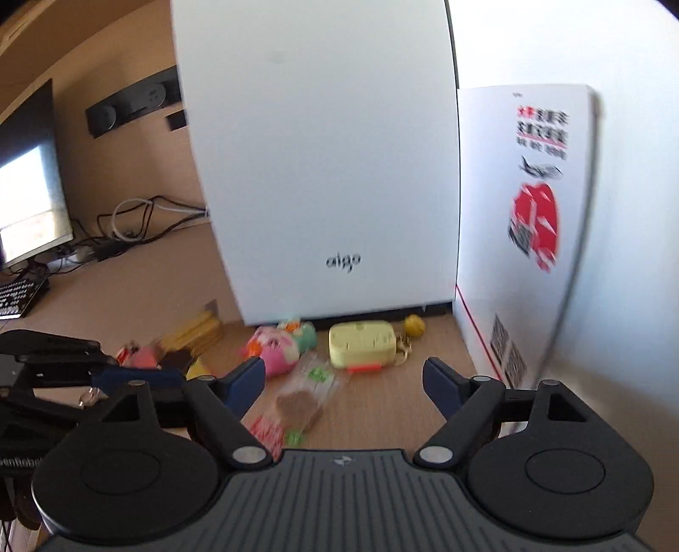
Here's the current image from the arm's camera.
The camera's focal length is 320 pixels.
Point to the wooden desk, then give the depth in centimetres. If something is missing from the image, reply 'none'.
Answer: 382,408, 25 centimeters
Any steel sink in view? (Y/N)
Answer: N
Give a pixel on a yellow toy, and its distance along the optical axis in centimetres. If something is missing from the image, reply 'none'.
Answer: 361,342, 28 centimeters
